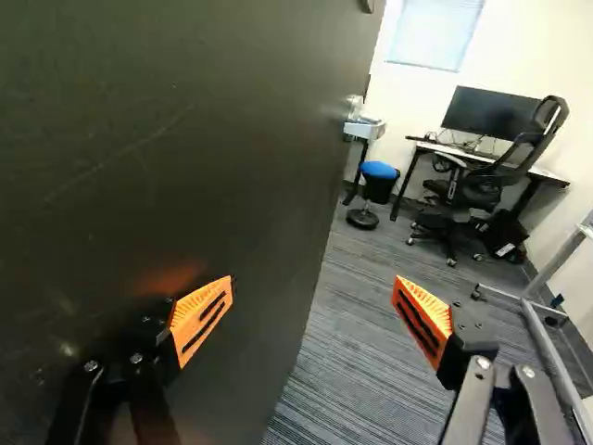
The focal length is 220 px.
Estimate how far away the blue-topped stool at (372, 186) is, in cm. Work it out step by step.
True span: about 61.5 cm
Endpoints: (356, 226), (383, 162)
Apparent span = sqrt((383 - 356)^2 + (226 - 162)^2) = 69 px
Distance = focal length * true span / apparent span = 220 * 61.5 / 69 = 196.1 cm
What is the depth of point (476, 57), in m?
2.074
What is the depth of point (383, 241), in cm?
201.4
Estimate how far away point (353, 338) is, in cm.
114.1
